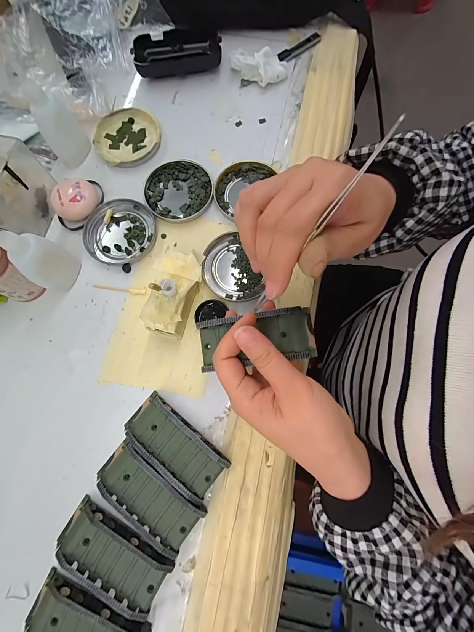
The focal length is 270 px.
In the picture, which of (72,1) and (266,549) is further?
(72,1)

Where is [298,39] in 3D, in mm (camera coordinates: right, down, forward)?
(85, -380, 378)

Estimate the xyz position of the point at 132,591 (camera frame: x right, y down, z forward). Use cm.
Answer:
(-8.6, 22.7, 22.6)

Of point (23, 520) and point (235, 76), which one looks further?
point (235, 76)

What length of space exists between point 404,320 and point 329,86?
0.334m

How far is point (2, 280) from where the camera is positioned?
0.253 m

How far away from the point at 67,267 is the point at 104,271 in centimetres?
3.5

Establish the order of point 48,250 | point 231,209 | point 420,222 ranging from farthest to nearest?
point 231,209
point 48,250
point 420,222

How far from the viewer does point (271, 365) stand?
189 mm

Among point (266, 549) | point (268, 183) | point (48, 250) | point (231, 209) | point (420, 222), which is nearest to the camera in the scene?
point (268, 183)

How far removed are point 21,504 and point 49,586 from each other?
71 mm

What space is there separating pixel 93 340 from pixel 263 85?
0.381 m

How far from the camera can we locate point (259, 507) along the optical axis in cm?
24.2

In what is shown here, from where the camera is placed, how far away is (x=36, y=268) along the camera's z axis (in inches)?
10.00

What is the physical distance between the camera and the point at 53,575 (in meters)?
0.234

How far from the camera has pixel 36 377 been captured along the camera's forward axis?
27.9cm

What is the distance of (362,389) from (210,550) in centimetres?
19.8

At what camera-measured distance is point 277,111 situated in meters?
0.352

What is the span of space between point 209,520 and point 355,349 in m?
0.225

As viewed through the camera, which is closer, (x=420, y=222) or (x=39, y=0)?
(x=420, y=222)

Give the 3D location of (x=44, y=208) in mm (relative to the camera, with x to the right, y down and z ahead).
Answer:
(-217, -121, 310)

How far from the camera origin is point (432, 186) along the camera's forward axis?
0.650ft

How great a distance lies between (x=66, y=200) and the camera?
0.298m
